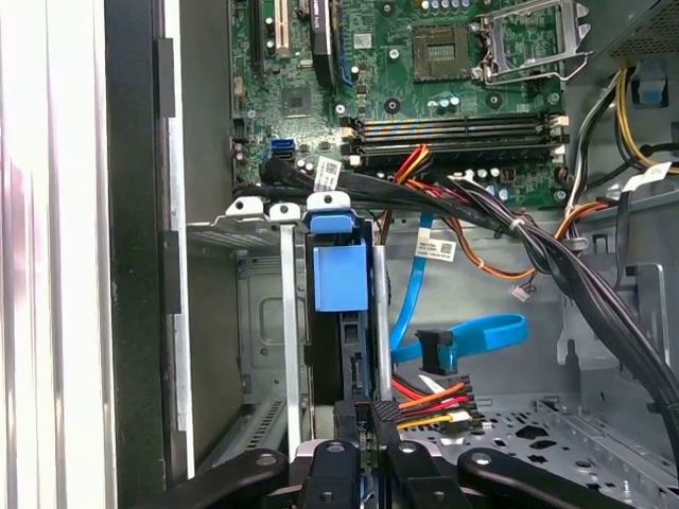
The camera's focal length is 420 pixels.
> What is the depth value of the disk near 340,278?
approximately 16.9 centimetres
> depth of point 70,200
approximately 34.0 centimetres
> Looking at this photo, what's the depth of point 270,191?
approximately 26.3 centimetres
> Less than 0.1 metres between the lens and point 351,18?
nope
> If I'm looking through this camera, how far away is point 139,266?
approximately 15.5 centimetres
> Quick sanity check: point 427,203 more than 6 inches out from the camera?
yep
